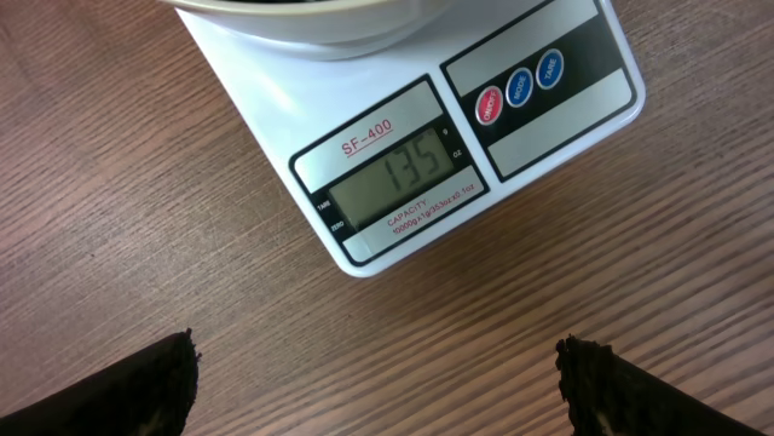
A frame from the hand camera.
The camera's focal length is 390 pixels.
> I'm about to grab the display. How wide is it (millimeters)? Leave out the unit.
21
> Say the depth of the display. (Unit: millimeters) Leave out the unit.
164
> Longest visible extent of the display (millimeters)? Leave out the unit.
50
> how far apart the display seen at x=415, y=165 and the scale seen at x=406, y=132
(Unit: millimeters) Leave out the unit.
14
